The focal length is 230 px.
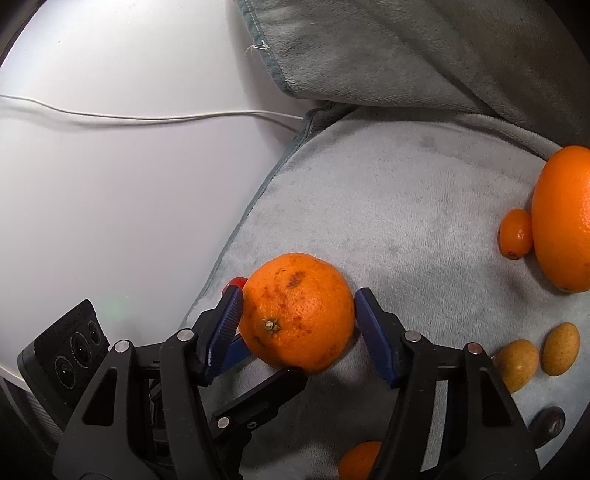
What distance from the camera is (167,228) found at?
207 mm

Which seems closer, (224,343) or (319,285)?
(224,343)

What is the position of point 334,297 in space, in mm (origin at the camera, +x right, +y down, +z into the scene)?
(19, 32, 109)

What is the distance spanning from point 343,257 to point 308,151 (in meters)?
0.122

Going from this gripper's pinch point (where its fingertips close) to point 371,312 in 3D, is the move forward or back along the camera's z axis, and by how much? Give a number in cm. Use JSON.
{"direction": "back", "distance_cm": 3.7}

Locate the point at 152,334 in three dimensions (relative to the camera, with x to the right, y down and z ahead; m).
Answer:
(-0.187, 0.132, 0.232)

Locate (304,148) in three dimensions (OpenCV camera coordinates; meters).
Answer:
(0.008, -0.087, 0.223)

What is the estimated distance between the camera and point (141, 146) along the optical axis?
0.161m

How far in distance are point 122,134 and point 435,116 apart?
0.270 meters

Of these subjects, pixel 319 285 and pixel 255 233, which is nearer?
pixel 319 285

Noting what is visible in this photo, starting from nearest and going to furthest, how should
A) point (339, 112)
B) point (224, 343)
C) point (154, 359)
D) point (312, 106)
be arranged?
1. point (154, 359)
2. point (224, 343)
3. point (339, 112)
4. point (312, 106)

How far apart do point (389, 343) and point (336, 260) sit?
89mm

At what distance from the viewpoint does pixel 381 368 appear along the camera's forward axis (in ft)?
0.224

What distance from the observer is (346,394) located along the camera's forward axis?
4.30 inches

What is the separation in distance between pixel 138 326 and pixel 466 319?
324 millimetres

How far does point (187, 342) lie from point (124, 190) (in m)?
0.175

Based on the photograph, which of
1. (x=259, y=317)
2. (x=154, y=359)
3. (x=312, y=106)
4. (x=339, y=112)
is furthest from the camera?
(x=312, y=106)

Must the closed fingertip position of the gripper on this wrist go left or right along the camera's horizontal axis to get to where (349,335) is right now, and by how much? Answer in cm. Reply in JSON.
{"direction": "right", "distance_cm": 2.7}

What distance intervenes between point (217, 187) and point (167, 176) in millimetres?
55

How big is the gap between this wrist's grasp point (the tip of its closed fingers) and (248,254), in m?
0.100

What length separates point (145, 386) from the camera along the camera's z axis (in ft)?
0.181

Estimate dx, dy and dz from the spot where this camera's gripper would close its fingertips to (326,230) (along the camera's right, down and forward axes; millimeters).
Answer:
(21, -38, 43)

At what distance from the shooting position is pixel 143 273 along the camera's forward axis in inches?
8.07

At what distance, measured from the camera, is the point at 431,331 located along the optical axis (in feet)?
0.326

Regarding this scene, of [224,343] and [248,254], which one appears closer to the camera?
[224,343]

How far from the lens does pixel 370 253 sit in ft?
0.468

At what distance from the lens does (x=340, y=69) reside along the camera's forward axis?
0.143m
